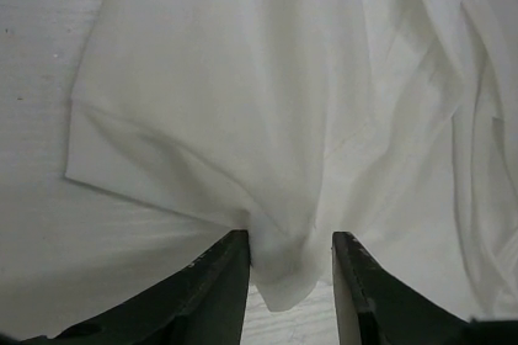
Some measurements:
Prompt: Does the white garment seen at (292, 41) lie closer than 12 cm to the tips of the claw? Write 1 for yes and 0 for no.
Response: 1

